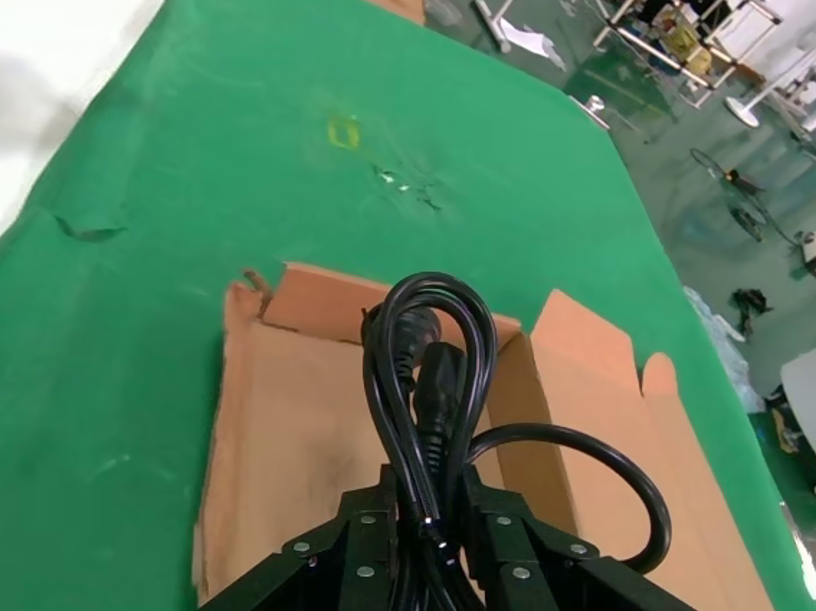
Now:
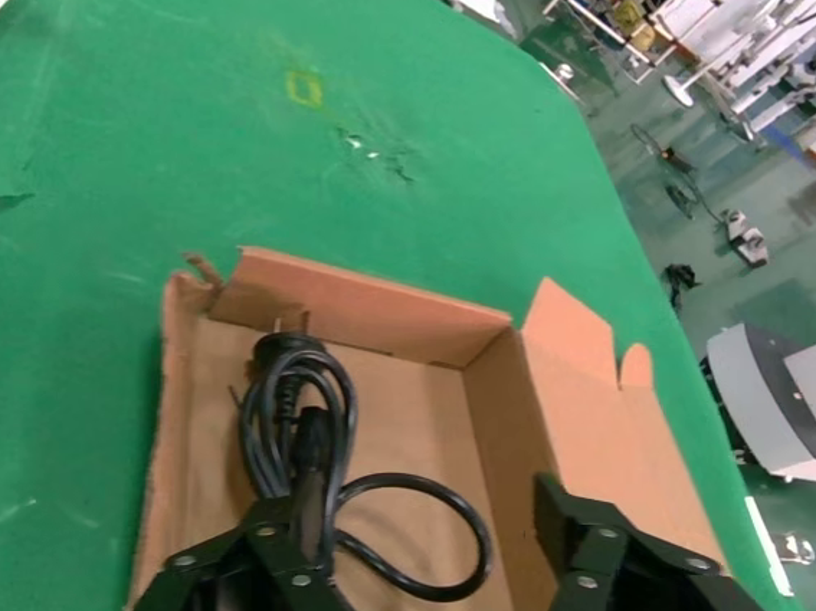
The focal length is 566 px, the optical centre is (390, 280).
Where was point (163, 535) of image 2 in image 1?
[221, 478]
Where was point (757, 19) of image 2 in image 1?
out of view
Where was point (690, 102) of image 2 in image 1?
[755, 123]
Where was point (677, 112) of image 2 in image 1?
[742, 134]
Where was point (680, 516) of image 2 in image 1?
[701, 513]
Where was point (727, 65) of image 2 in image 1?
[795, 82]
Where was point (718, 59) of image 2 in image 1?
[784, 77]
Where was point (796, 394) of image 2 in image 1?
out of view
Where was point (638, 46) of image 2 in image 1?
[694, 71]
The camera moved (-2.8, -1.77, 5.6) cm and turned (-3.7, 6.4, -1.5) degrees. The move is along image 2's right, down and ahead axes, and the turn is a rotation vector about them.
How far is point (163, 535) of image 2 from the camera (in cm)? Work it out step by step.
Same point in image 1: (221, 478)
Lens distortion: small
Without the rotation = (221, 478) rotated by (3.7, -6.4, 1.5) degrees = (149, 440)
Shift in y = 440 − 535 = -95 px
Pixels from centre = 440 − 280 = 160 px
Depth = (focal length × move down − pixels from centre × move ahead) / shift = (566 × (-1.77) − 160 × 5.6) / (-95) = (-1001.82 − 896) / (-95) = -1897.82 / (-95) = 20.0 cm
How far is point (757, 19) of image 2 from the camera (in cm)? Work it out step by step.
Same point in image 1: out of view, so can't triangulate
Depth ≈ 452.2 cm
